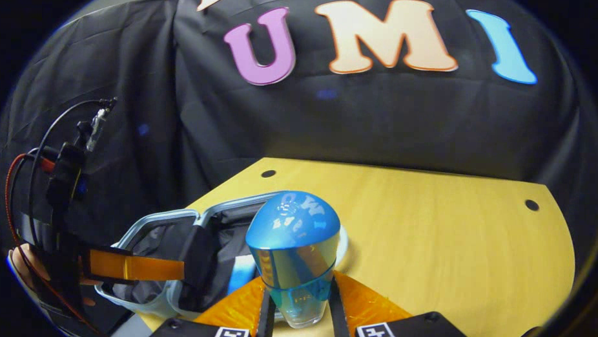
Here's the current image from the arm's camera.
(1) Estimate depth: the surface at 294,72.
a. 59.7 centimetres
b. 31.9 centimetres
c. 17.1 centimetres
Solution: a
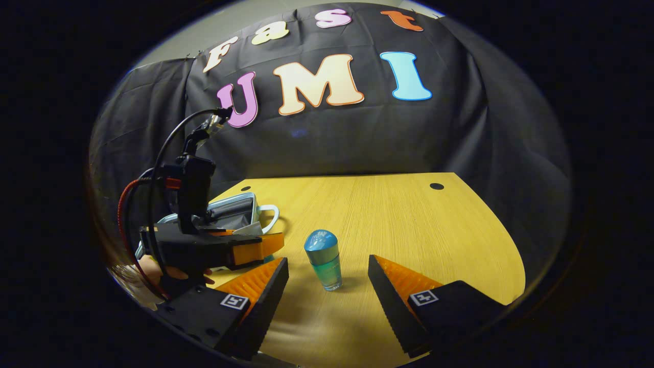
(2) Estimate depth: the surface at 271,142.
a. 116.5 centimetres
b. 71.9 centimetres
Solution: b
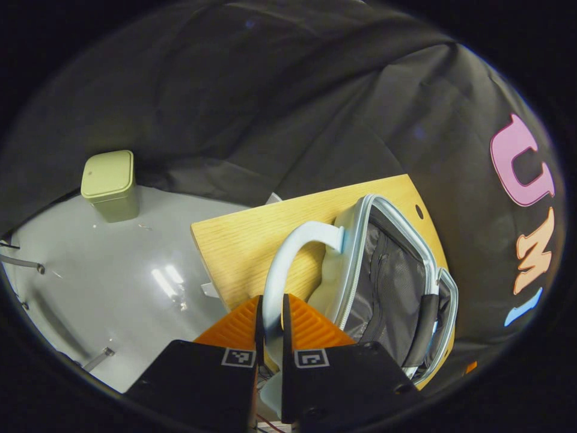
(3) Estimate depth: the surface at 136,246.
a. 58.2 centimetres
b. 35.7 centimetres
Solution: a
